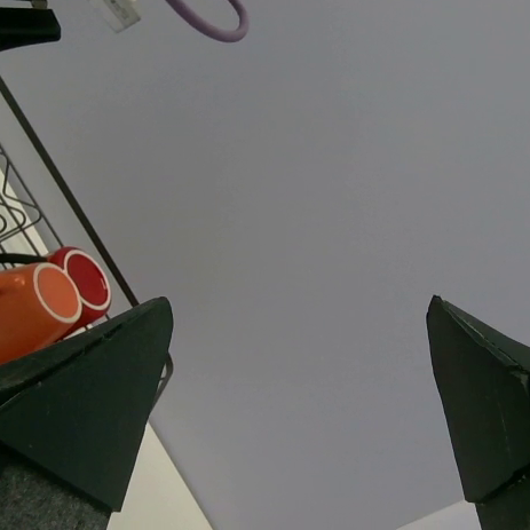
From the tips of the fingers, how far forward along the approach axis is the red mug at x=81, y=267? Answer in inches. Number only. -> 8.1
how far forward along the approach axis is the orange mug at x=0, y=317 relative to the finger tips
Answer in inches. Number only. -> 4.1
